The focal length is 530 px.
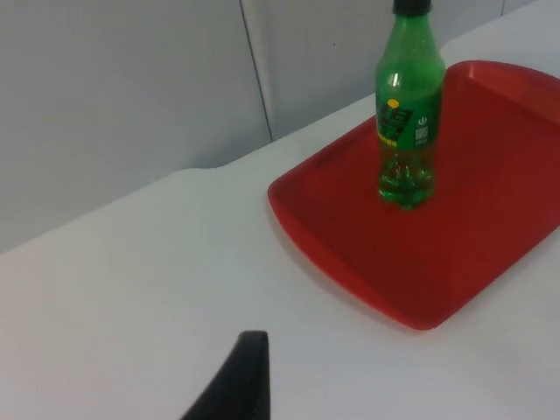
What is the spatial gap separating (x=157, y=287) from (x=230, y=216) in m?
0.119

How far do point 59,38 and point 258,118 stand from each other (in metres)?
0.266

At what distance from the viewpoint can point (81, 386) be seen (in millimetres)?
521

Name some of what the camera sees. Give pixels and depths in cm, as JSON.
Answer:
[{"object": "tray", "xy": [455, 263], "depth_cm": 54.2}]

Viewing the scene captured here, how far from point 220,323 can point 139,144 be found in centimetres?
24.6

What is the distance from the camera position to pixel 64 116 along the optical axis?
1.898 ft

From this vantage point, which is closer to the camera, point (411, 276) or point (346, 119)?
point (411, 276)

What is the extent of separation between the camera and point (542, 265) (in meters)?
0.531

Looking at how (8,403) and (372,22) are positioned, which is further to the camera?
(372,22)

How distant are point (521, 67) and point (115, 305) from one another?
571 mm

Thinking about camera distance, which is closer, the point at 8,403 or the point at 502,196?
the point at 8,403

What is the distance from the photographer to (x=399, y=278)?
540 mm

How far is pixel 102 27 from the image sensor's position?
0.538 metres

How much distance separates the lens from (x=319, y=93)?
0.737m

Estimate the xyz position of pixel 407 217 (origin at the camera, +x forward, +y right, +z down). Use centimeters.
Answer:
(59.0, 13.6, -0.2)

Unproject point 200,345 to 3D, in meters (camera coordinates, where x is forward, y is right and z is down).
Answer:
(0.530, -0.081, 0.124)

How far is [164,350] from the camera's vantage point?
1.746 ft

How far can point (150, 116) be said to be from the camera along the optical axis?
0.629 metres
